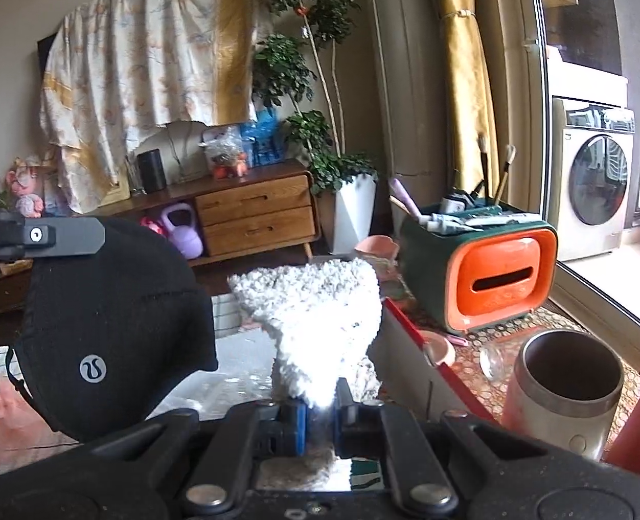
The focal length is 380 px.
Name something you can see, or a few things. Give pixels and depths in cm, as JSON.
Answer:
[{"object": "steel cup", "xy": [562, 382], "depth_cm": 25.7}, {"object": "orange-and-green organiser", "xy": [492, 275], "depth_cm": 43.6}, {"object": "red cardboard box", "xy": [405, 332], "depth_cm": 34.3}, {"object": "white fluffy cloth", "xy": [313, 316], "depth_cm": 13.3}]

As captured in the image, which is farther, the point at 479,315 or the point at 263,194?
the point at 263,194

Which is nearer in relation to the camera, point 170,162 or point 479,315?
point 479,315

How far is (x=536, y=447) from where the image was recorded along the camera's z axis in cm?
6.6

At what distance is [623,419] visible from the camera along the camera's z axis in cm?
29.0

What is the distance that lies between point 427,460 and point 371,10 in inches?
73.07

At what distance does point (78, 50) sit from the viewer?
1.421 meters

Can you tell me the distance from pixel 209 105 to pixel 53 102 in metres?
0.822

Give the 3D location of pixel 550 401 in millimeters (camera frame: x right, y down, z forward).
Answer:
(150, 88, 200)

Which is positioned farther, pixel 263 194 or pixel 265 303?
pixel 263 194

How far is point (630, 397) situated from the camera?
312 mm

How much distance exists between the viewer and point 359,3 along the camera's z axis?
1.522 metres

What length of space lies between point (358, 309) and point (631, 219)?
2.450 m

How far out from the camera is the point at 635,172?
62.51 inches

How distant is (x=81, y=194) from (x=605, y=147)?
2695 mm

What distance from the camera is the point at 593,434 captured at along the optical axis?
0.180m

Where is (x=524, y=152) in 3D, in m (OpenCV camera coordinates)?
(0.863, -0.474, 1.409)

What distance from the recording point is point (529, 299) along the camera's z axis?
1.540 ft
